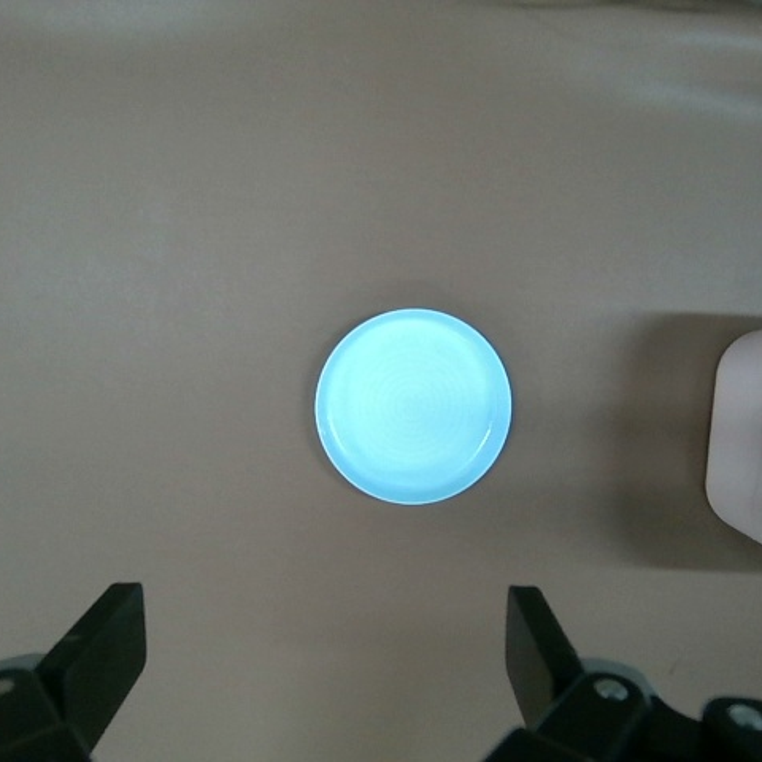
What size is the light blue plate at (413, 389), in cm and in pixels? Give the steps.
True size ≈ 18.6 cm
Edges: (315, 407), (510, 407)
Apparent size = 510 - 315 = 195 px
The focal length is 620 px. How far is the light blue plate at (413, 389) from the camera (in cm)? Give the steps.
Distance from the camera = focal length × true size / apparent size = 620 × 18.6 / 195 = 59.1 cm
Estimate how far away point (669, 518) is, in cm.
61.8
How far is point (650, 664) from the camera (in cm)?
62.9
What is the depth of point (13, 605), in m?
0.602
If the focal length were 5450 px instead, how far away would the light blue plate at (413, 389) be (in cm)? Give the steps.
Distance from the camera = focal length × true size / apparent size = 5450 × 18.6 / 195 = 519.8 cm
